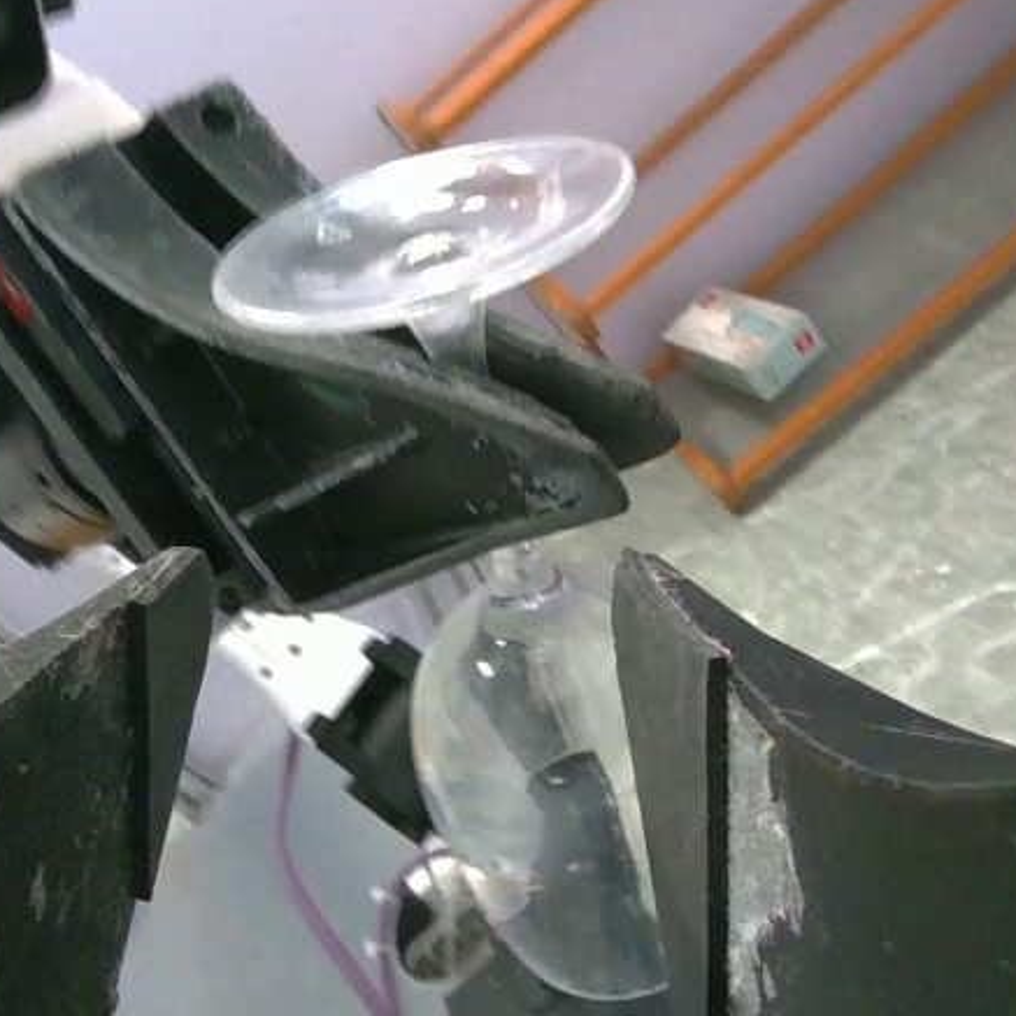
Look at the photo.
Ignore everything else; how wide is the white box?
0.061 metres
